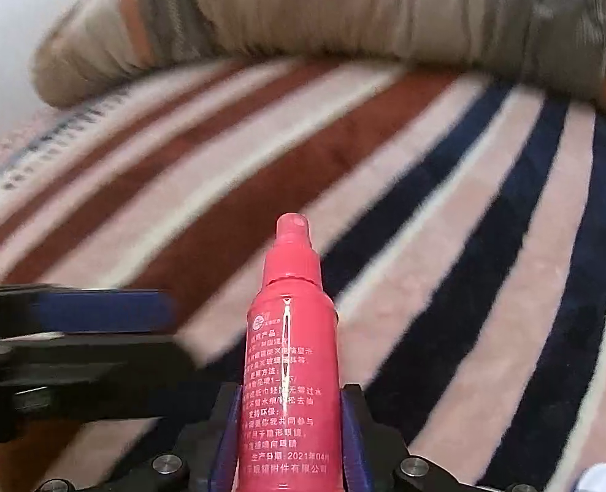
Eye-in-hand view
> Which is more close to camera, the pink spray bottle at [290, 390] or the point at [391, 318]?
the pink spray bottle at [290, 390]
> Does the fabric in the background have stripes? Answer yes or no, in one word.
Yes
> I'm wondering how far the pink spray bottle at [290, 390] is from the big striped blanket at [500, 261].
around 163 millimetres
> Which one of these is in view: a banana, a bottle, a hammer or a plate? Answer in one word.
Bottle
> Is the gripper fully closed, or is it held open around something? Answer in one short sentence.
The gripper is partly open, with its fingers around a pinkish-red bottle.
